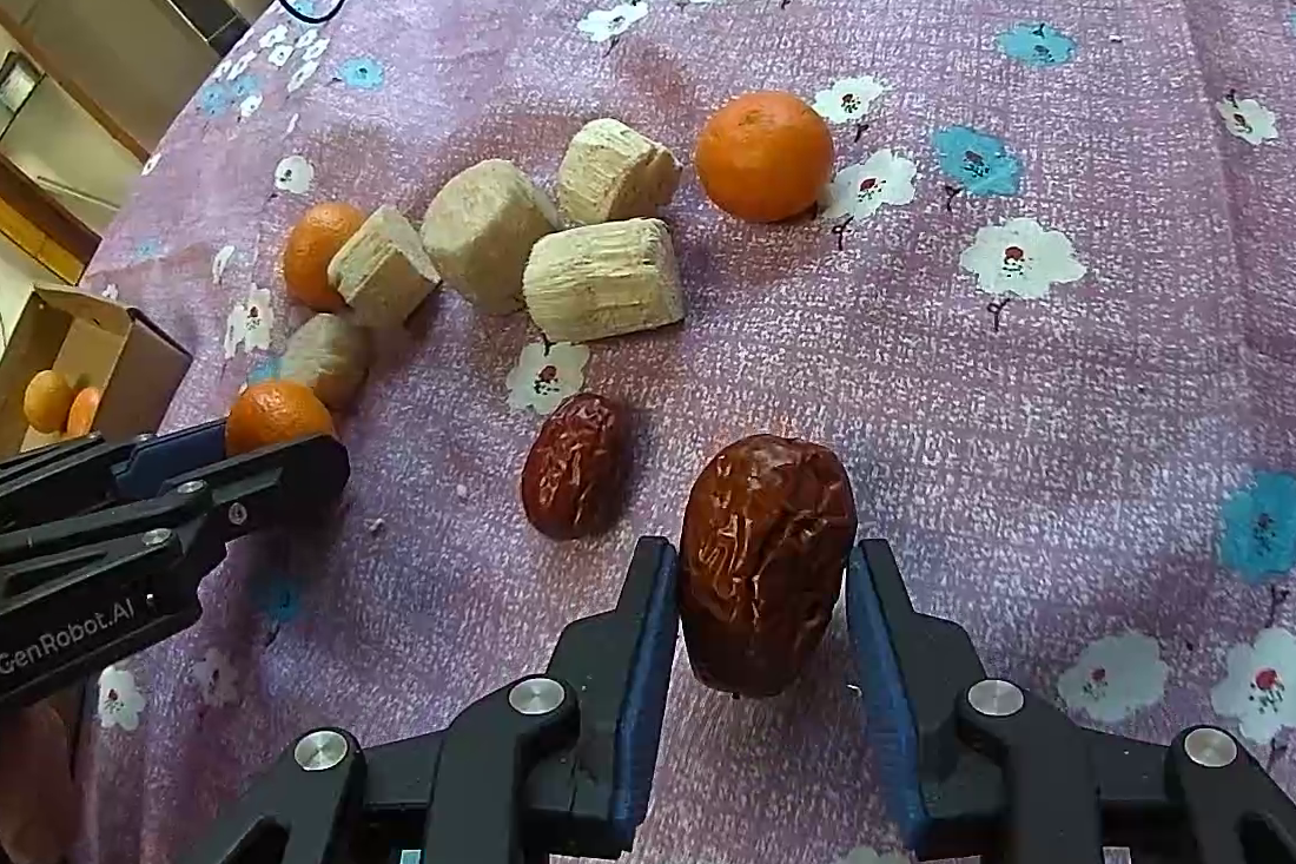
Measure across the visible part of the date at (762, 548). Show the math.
Actual size ≈ 4.4 cm
Opposite edges: (721, 691), (795, 438)
Size in pixels = √((795 − 721)² + (691 − 438)²) = 264 px
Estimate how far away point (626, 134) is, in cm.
17.3
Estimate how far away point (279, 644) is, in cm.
16.6
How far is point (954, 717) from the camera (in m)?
0.075
